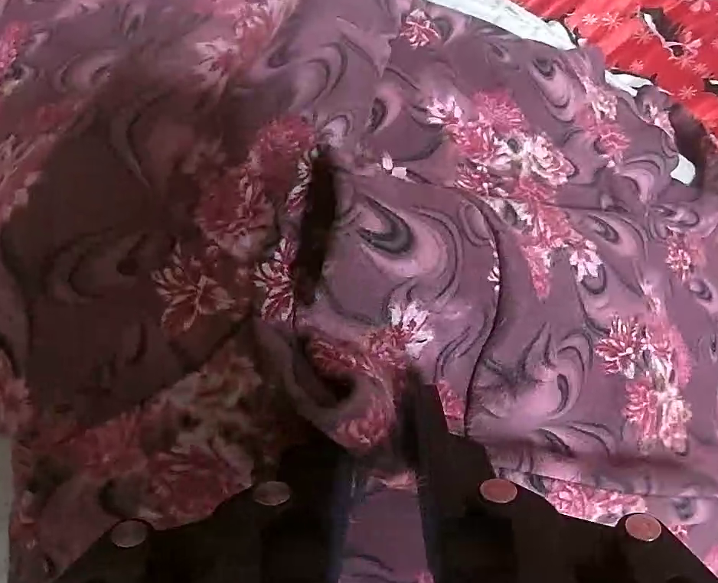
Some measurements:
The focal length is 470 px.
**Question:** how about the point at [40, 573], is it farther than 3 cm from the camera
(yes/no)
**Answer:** Yes.

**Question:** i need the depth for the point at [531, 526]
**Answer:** 6.7 cm.

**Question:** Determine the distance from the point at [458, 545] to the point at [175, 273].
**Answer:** 9.1 cm.

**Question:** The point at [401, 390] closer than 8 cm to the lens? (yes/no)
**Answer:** No.

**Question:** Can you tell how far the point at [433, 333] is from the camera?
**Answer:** 12.8 cm.

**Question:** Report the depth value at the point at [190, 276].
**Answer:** 11.6 cm.

